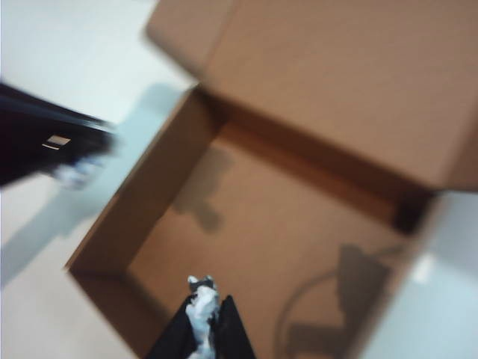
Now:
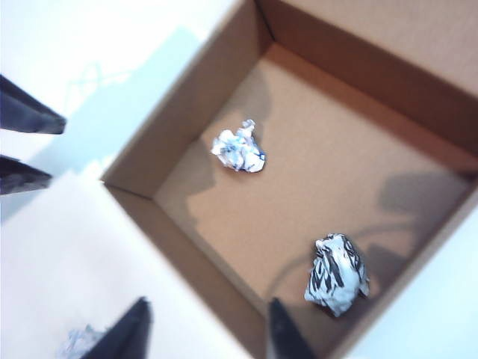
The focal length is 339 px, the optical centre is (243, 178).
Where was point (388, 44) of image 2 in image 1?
[308, 125]
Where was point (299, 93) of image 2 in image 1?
[251, 166]
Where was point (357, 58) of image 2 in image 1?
[290, 136]
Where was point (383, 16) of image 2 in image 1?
[302, 101]
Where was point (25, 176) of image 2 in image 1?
moved
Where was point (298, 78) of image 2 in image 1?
[249, 151]
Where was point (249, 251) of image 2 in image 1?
hidden
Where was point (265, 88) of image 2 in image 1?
[221, 163]
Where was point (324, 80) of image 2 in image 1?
[271, 152]
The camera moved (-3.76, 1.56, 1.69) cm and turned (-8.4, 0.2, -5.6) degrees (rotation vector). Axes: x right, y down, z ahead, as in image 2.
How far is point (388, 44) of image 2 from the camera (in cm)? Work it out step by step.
Same point in image 1: (308, 125)
Lens distortion: small
Corrected for the turn = (308, 125) rotated by (8.4, -0.2, 5.6) degrees = (316, 80)
Parallax in x = 316 - 388 = -72 px
Pixels from centre = 316 - 243 = 73 px
Depth = (focal length × move right - pixels from centre × move ahead) / parallax = (339 × (-3.76) - 73 × 1.69) / (-72) = (-1274.64 - 123.37) / (-72) = -1398.01 / (-72) = 19.4 cm
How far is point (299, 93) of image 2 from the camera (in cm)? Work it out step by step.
Same point in image 1: (251, 166)
Lens distortion: small
Corrected for the turn = (251, 166) rotated by (8.4, -0.2, 5.6) degrees = (254, 116)
Parallax in x = 254 - 299 = -45 px
Pixels from centre = 254 - 243 = 11 px
Depth = (focal length × move right - pixels from centre × move ahead) / parallax = (339 × (-3.76) - 11 × 1.69) / (-45) = (-1274.64 - 18.59) / (-45) = -1293.23 / (-45) = 28.7 cm
